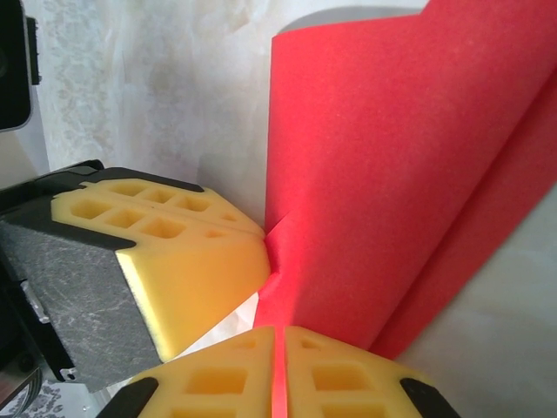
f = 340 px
From where this photo was taken, how far away is the paper plane at (392, 174)? I need it in mm.

about 74 millimeters

I'd like the distance from the camera to the point at (474, 201). I need it in mm.

about 64 millimeters

quick check: the point at (508, 134) or the point at (282, 304) closer to cam?

the point at (508, 134)

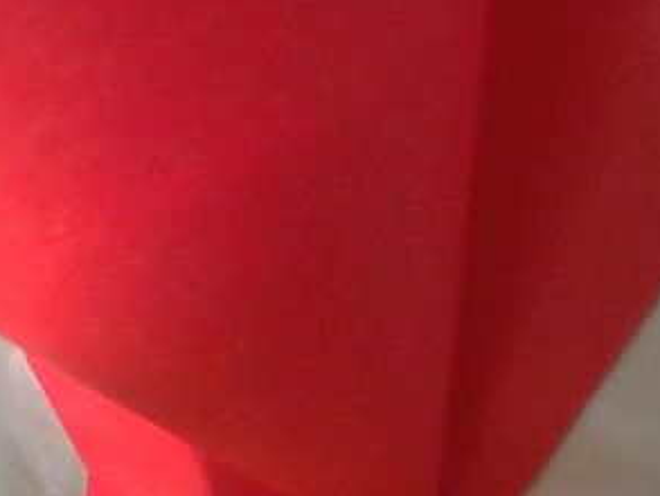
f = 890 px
From where this photo was taken, how far away is the point at (451, 350)? I need it in mm.

about 74 millimeters

I'd like the distance from the camera to the point at (239, 219). I need it in mm.

about 86 millimeters

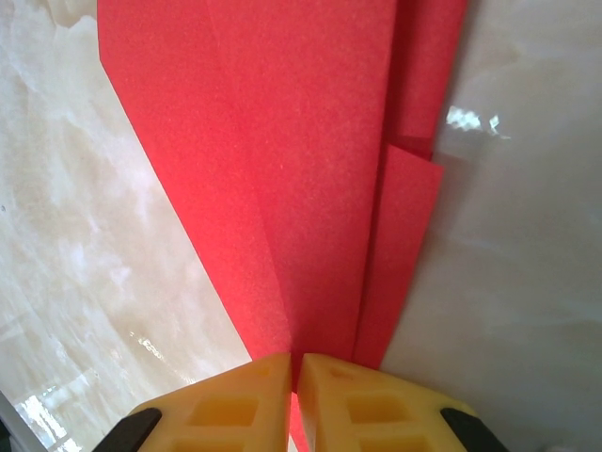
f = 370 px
From where this photo was taken, how far away is the paper plane at (310, 169)? I need it in mm.

about 72 millimeters

I'd like the distance from the camera to the pale marbled table at (527, 235). I need it in mm.

about 56 millimeters

